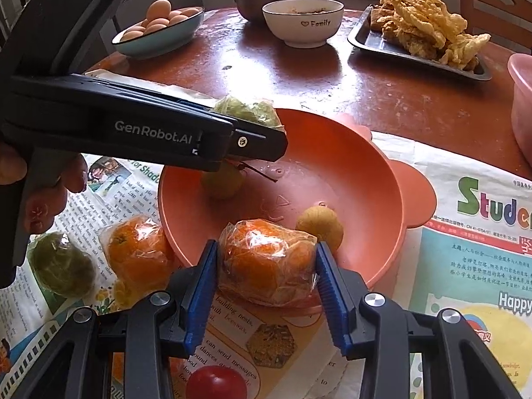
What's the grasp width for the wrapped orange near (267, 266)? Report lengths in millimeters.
approximately 39 mm
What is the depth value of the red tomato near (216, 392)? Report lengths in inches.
approximately 3.4 in
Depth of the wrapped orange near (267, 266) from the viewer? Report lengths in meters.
approximately 0.097 m
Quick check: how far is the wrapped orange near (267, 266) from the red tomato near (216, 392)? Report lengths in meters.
approximately 0.062 m
